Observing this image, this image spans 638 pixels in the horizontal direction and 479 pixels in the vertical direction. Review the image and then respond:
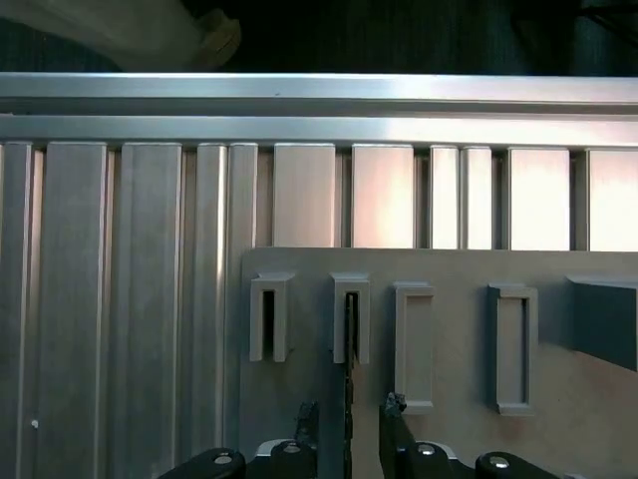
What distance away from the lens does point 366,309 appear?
17.3 centimetres

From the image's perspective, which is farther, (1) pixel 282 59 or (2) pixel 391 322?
(1) pixel 282 59

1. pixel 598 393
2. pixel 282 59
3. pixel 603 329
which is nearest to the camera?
pixel 603 329

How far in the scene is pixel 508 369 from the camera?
18.2cm

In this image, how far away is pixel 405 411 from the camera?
0.179 metres

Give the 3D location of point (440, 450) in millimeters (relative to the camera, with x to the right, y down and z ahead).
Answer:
(36, 61, 116)

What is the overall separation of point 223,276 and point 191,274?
17 mm

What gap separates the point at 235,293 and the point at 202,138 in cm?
8.1

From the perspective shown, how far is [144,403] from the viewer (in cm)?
19.9

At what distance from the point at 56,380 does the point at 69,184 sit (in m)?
0.100

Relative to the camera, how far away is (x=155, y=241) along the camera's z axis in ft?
0.657

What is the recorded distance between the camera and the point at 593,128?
199 mm

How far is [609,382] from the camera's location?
0.192 meters

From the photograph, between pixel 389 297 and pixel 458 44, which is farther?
pixel 458 44

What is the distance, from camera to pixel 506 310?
0.183 meters

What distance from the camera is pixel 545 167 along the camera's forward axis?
199 millimetres

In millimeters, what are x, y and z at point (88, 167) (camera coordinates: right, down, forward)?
(-118, -40, 201)

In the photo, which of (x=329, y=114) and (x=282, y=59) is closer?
(x=329, y=114)

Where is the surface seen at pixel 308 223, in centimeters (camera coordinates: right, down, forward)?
(-0.4, -1.1, 19.9)

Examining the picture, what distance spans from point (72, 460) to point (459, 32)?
113.8cm

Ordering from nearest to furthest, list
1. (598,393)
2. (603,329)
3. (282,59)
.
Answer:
(603,329) → (598,393) → (282,59)

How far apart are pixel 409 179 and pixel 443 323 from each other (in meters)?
0.073

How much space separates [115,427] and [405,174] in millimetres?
195
